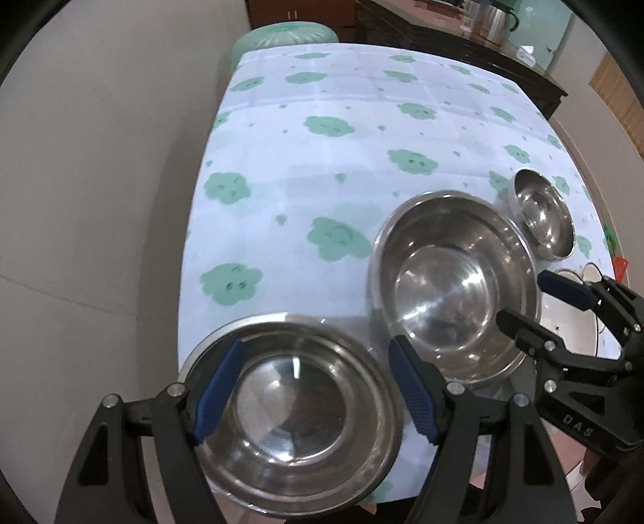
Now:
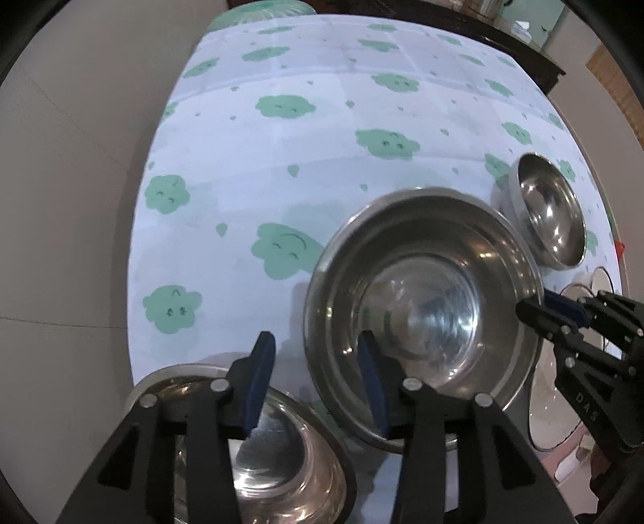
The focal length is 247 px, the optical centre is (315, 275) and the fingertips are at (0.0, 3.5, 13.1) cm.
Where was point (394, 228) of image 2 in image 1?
[422, 221]
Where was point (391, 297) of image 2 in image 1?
[421, 278]
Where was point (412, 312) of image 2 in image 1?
[438, 290]
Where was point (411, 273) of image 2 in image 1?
[436, 260]
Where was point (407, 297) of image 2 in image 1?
[434, 279]
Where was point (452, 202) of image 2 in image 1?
[466, 203]
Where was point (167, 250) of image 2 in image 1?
[228, 234]
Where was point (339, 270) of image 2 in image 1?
[385, 255]
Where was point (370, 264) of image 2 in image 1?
[404, 252]
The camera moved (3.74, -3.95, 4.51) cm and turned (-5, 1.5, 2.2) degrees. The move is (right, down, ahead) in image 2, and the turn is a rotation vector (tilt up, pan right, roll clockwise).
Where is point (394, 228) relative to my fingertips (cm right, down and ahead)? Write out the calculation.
Same point in image 1: (422, 221)
Lens distortion: too large to triangulate
Estimated depth ~ 16.1 cm
Right of the camera ~ 5.4 cm
Down from the camera ~ -3.3 cm
Offset = (right, down, depth) - fingertips = (5.4, -3.3, 16.1) - (0.0, 3.5, 13.1) = (5.4, -6.8, 3.0) cm
Between the fingers? no
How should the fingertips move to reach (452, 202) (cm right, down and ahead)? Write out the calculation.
Same point in image 1: (466, 203)
Lens distortion: too large to triangulate
Estimated depth ~ 14.6 cm
Right of the camera ~ 9.5 cm
Down from the camera ~ -5.1 cm
Offset = (right, down, depth) - fingertips = (9.5, -5.1, 14.6) - (0.0, 3.5, 13.1) = (9.5, -8.6, 1.5) cm
Between the fingers? no
